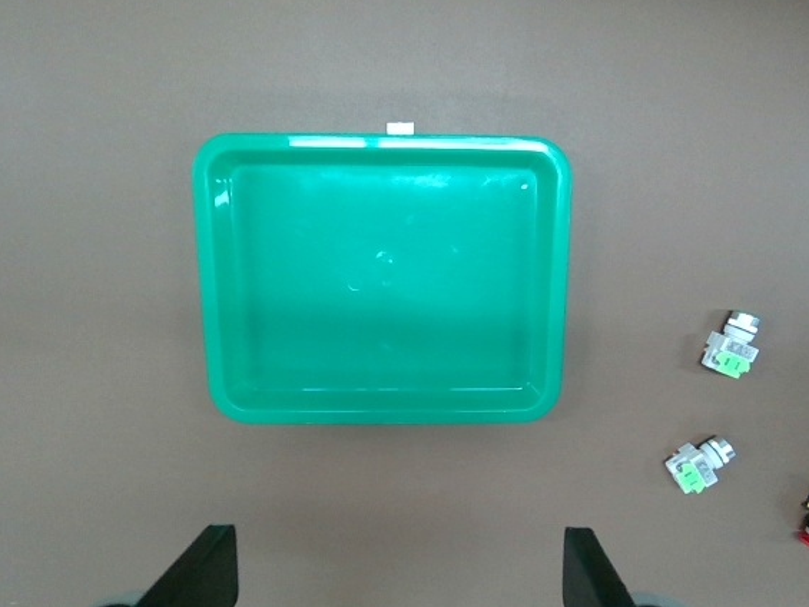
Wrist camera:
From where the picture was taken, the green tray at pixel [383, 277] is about 53.2 cm away.
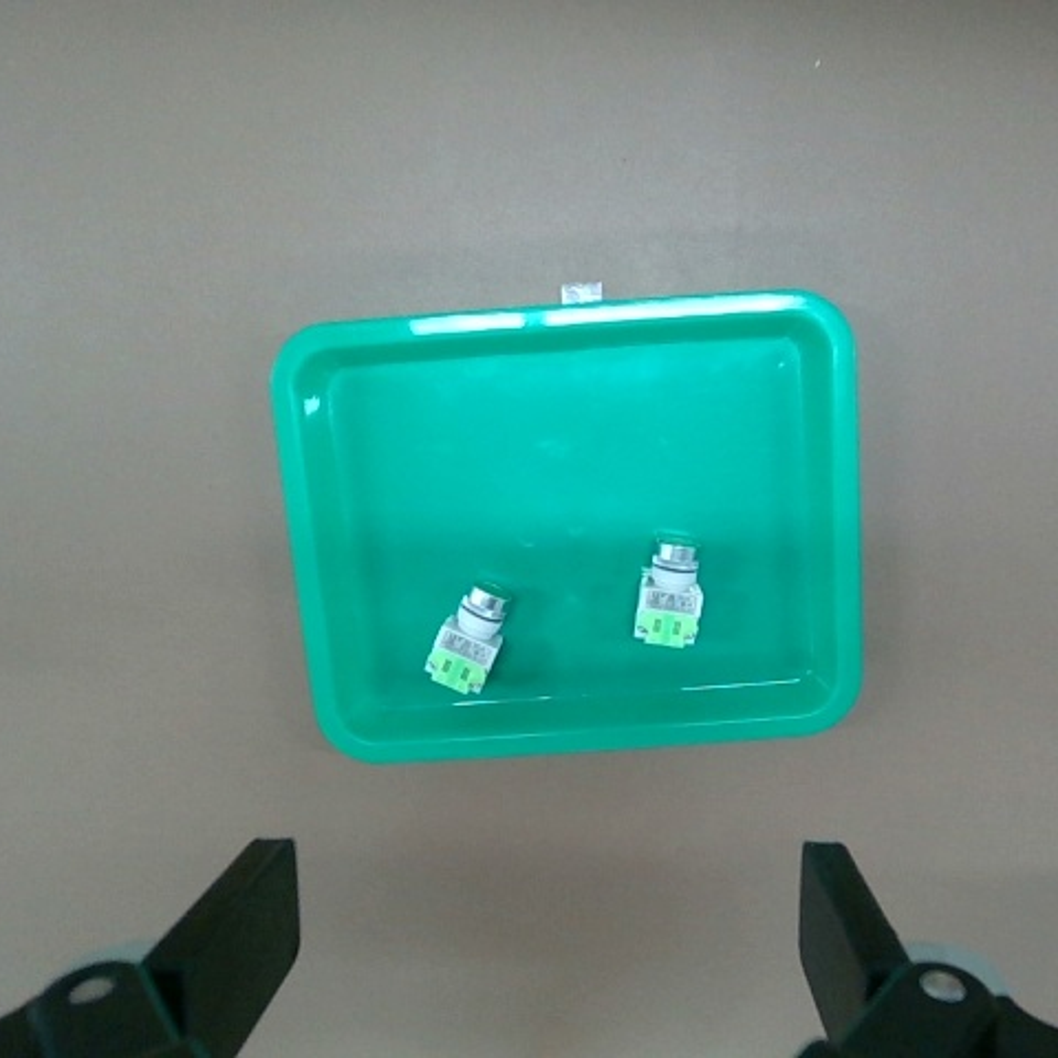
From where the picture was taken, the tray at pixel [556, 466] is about 52.2 cm away.
